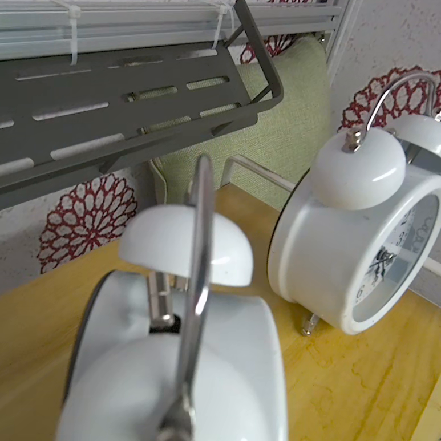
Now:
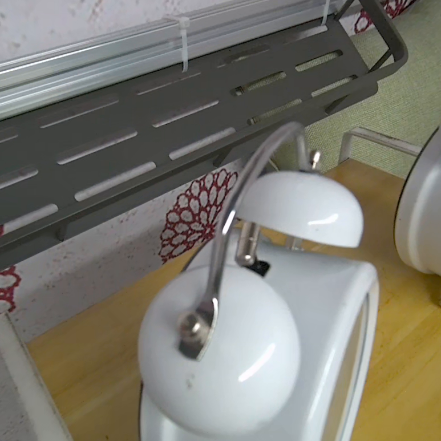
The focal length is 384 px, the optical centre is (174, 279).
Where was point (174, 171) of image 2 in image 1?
[56, 173]
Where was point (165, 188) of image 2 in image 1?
[45, 190]
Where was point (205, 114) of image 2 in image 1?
[92, 115]
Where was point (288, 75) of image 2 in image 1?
[179, 91]
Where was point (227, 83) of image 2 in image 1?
[118, 86]
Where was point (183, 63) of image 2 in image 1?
[72, 56]
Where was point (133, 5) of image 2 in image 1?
out of view
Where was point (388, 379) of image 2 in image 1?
hidden
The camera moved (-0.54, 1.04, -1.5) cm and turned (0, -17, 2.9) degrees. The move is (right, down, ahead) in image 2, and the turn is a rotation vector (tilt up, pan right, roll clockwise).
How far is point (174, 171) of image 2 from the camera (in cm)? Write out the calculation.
Same point in image 1: (56, 173)
Lens distortion: small, but non-square pixels can throw off triangulation
Estimated depth ~ 31.0 cm
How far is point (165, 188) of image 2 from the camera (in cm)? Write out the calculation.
Same point in image 1: (45, 190)
Lens distortion: small, but non-square pixels can throw off triangulation
Estimated depth ~ 32.3 cm
